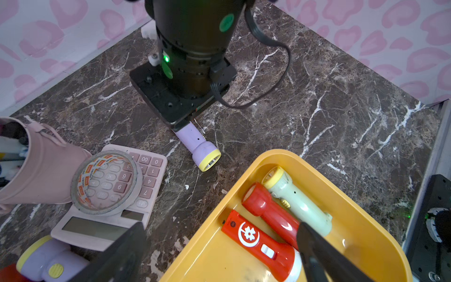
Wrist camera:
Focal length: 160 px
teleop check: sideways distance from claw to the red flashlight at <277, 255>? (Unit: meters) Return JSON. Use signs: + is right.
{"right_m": 0.080}
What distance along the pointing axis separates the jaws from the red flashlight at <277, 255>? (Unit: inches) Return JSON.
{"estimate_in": 2.7}
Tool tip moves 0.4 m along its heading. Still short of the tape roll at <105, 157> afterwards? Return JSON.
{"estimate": false}
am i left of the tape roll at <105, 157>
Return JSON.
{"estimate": false}
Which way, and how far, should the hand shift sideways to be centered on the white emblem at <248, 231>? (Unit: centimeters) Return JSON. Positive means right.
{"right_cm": 4.0}
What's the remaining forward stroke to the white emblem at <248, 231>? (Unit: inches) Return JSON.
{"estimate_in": 3.6}
